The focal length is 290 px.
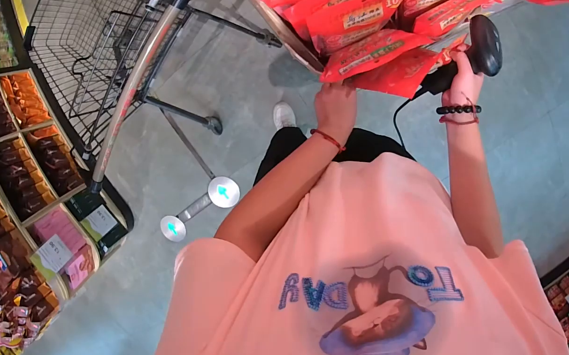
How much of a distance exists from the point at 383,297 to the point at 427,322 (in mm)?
40

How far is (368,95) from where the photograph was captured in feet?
4.118

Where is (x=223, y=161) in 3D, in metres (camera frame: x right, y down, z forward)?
(-0.319, -0.088, 1.486)

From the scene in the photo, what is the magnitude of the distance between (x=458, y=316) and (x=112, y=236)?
5.602 feet

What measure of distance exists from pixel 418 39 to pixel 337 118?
179 mm

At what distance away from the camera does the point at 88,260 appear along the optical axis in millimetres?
1280

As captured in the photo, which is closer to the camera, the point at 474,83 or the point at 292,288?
the point at 292,288

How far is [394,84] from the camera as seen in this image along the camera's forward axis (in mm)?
345

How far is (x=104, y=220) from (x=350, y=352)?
1.664 metres

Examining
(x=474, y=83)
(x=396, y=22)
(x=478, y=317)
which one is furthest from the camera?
(x=396, y=22)

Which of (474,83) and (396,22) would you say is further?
(396,22)

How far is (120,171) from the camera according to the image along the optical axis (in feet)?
5.222

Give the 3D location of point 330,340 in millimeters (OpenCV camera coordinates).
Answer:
(30, 108, 168)

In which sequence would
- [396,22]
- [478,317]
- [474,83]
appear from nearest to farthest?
[478,317] < [474,83] < [396,22]

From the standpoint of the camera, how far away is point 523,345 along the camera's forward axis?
0.130 m

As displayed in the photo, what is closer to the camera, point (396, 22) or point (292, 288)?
point (292, 288)

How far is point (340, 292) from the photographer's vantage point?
0.685 feet

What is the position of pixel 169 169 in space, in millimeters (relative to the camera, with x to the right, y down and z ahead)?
(-654, -54, 1552)

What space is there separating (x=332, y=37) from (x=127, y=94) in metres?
0.390

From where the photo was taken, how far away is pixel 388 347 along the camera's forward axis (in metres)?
0.150

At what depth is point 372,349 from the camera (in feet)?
0.493

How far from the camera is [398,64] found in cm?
38.6

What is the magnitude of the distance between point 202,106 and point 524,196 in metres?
1.895
